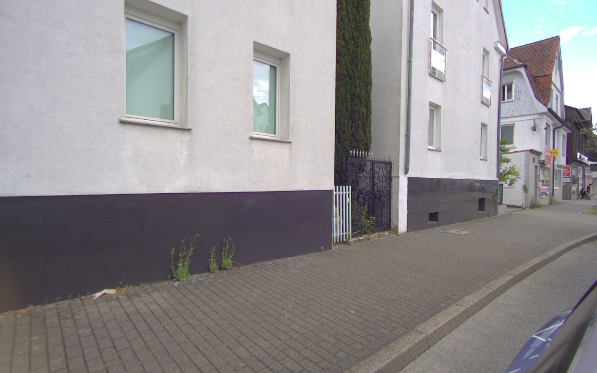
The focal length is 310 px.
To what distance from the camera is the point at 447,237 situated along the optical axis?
25.5 ft

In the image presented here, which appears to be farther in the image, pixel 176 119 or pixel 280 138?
pixel 280 138

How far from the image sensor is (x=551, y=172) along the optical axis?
76.1 ft

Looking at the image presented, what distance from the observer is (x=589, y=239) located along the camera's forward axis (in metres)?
8.46

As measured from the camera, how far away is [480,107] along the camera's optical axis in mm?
12046

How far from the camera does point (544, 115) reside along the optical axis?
65.7 feet

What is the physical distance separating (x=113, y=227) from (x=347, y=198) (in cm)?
455

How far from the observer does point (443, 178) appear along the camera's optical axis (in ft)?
32.3

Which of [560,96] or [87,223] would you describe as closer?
[87,223]

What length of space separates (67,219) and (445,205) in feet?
32.4

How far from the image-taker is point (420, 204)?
8836 millimetres

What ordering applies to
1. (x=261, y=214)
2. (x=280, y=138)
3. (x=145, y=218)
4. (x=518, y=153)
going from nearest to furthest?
(x=145, y=218), (x=261, y=214), (x=280, y=138), (x=518, y=153)

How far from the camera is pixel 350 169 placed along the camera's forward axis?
22.8 ft

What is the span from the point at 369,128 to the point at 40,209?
256 inches

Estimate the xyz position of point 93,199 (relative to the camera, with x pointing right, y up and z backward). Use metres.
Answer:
(-2.26, -0.18, -3.47)

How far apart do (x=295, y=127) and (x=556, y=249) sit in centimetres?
629

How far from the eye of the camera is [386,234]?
7813 millimetres

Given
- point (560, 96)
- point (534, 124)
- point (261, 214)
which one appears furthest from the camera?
point (560, 96)

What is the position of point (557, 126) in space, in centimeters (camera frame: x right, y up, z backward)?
(2012, 412, -2357)

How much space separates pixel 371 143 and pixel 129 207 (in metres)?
5.70

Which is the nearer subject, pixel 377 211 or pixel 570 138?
pixel 377 211

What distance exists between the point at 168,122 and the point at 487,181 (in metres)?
12.9

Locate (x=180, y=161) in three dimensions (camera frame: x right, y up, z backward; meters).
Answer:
(-1.53, 0.28, -4.14)
